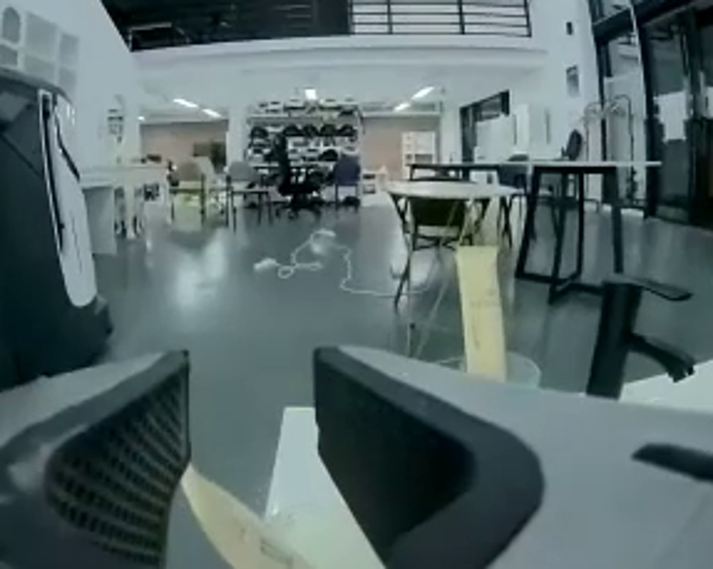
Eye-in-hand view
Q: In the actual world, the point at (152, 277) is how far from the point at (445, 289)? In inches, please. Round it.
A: 76 inches
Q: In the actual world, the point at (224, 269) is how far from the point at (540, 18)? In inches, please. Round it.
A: 269 inches
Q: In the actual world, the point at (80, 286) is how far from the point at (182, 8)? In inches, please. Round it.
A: 266 inches
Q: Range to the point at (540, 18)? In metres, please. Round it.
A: 5.53 metres
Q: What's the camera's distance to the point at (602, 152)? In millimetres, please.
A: 5316 millimetres
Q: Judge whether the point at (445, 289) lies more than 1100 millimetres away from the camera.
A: Yes
